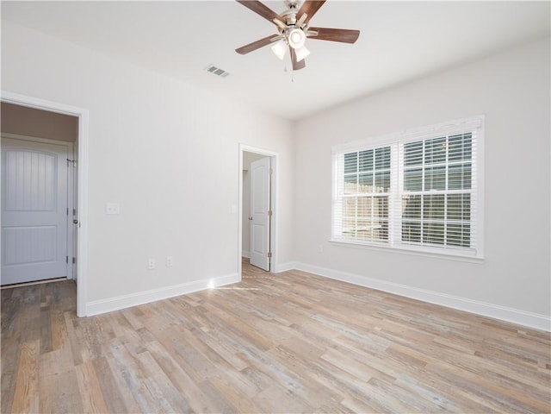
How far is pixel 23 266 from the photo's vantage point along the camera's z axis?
12.7 feet

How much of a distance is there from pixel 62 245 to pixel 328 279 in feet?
14.4

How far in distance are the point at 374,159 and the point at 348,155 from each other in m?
0.49

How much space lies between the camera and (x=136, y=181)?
125 inches

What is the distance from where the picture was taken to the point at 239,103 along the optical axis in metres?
4.18

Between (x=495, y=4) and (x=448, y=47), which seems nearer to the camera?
(x=495, y=4)

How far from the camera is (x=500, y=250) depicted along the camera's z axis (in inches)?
111

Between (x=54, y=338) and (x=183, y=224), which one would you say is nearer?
(x=54, y=338)

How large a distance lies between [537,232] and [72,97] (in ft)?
16.3

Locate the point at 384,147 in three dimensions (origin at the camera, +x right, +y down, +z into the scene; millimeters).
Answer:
(1597, -877, 3816)

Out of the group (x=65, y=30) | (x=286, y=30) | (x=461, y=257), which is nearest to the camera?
(x=286, y=30)

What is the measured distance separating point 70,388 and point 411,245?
375 centimetres

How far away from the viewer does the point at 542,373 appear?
75.1 inches

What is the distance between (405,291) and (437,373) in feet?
5.68

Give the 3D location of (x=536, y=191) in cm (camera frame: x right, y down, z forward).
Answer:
(263, -16, 262)

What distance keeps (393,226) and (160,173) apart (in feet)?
10.7

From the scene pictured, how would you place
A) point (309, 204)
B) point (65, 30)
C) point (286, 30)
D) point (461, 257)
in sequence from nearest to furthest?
point (286, 30)
point (65, 30)
point (461, 257)
point (309, 204)

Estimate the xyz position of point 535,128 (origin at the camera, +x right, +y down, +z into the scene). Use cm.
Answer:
(263, -79, 263)

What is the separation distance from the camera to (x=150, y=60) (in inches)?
119

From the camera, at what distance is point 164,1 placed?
7.07 ft

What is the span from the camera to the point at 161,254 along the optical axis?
3373 mm

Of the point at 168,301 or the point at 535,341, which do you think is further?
the point at 168,301

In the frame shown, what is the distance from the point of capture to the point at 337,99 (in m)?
4.05
